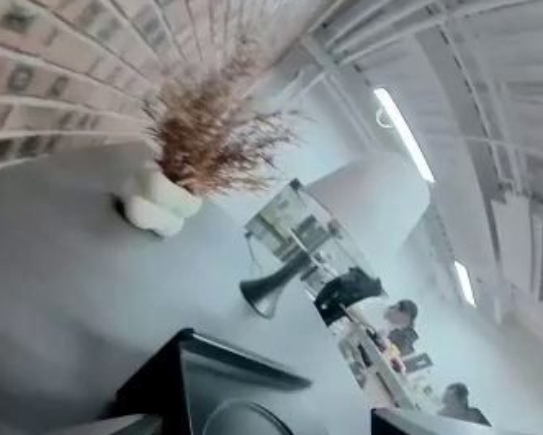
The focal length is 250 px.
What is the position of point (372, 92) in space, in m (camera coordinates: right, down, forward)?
(1.236, -1.617, 3.007)

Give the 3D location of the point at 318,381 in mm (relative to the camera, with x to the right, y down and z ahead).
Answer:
(89, 293, 376)

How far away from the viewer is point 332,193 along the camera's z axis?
1.254ft

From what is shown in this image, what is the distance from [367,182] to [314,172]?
326.0cm

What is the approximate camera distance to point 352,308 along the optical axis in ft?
6.229

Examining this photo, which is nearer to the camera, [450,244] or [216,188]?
[216,188]

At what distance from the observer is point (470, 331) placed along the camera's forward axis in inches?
122.26

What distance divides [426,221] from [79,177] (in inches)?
163.25

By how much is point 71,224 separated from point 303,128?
136.96 inches

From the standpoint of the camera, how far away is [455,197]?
279.8 centimetres

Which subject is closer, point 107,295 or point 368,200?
point 107,295

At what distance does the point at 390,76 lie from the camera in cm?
262.4

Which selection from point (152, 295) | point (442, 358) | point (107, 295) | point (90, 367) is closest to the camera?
point (90, 367)

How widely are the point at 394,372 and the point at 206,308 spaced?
1.538m

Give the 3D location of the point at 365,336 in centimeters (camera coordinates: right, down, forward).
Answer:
(66.1, 78.7, 149.9)

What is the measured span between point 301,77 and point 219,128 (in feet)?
11.090

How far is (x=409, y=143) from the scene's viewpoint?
2457mm

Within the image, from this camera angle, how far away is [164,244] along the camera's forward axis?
35.1 centimetres

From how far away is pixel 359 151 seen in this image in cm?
351.8

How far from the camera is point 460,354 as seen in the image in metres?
2.949

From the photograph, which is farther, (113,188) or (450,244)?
(450,244)

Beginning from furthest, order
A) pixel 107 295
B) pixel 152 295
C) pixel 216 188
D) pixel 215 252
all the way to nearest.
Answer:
pixel 215 252
pixel 216 188
pixel 152 295
pixel 107 295

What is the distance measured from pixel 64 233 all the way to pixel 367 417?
25.02 inches
